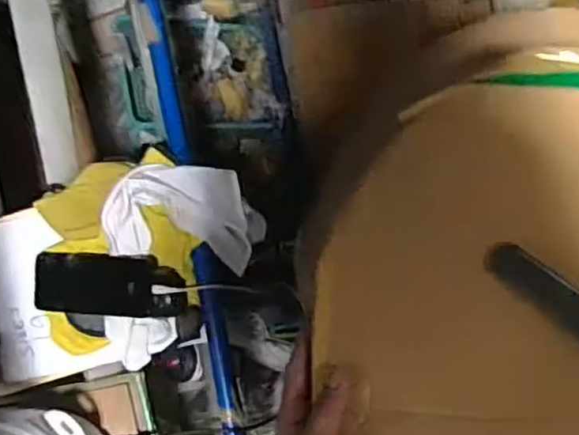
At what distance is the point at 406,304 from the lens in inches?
17.58

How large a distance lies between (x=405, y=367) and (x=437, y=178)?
0.466ft

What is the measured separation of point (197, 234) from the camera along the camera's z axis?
882 millimetres

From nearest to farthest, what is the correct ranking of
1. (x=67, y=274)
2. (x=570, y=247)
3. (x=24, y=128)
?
(x=570, y=247), (x=67, y=274), (x=24, y=128)

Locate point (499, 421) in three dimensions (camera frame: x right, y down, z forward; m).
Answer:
(0.152, 0.147, 0.413)

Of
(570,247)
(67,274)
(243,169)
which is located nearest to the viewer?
(570,247)

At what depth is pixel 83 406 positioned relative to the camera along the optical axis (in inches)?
36.21

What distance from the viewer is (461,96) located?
45.1 centimetres

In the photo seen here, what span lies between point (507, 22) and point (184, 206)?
46.4 cm

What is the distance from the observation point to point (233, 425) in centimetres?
85.1

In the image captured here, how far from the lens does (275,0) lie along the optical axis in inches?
66.28

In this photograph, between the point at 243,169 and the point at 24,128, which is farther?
the point at 243,169

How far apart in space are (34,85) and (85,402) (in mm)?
450

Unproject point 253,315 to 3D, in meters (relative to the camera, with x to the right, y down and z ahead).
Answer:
(-0.070, 0.224, 1.399)

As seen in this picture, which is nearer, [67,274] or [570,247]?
[570,247]

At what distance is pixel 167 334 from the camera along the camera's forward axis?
0.908 metres

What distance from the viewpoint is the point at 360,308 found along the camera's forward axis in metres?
0.446

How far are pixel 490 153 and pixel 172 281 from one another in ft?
1.797

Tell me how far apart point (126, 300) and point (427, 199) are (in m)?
0.524

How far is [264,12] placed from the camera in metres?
1.604

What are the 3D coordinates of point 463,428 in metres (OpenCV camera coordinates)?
(0.125, 0.153, 0.418)

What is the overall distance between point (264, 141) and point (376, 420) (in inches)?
43.76
